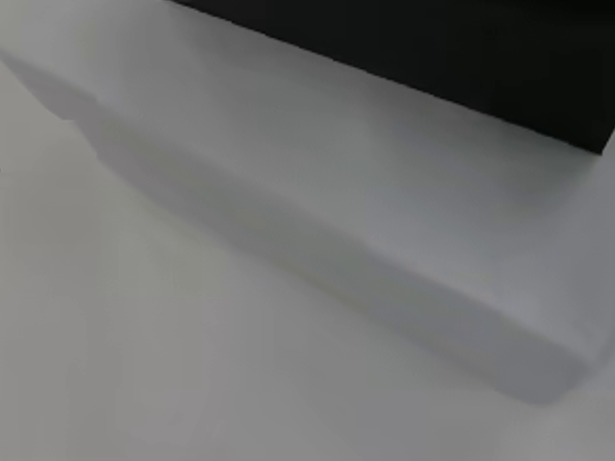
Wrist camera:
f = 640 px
Prompt: Camera-to-point at 506,217 range? Answer in inches. Return JSON.
Response: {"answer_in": 9.1}

Prompt: Depth ordering question: the point at 26,236 in front of the point at 247,45 relative to the camera? Return JSON.
Response: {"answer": false}

Prompt: i need the depth for the point at 137,148
Answer in inches. Return JSON.
Response: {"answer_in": 12.1}

Prompt: How much deeper does the point at 154,203 sit in the image than the point at 573,81? Answer in inches. Return JSON.
Response: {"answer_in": 6.5}

